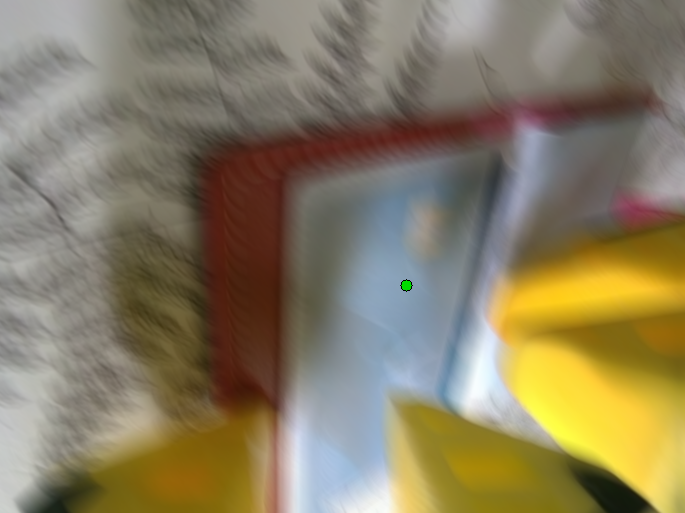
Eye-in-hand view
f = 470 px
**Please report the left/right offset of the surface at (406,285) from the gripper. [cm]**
right 1.7 cm

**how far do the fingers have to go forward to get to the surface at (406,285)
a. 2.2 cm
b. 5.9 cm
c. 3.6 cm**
a

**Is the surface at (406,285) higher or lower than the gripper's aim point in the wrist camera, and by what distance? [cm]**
up 1.9 cm

